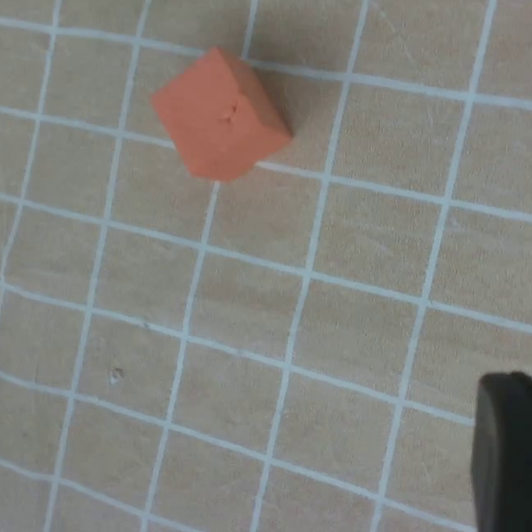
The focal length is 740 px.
[request] open gripper how much for the orange cube at (227, 129)? Roughly is fine.
[reply] 4 cm
[request] How far does the camera sit from the orange cube at (227, 129)? Roughly is fine.
[reply] 28 cm
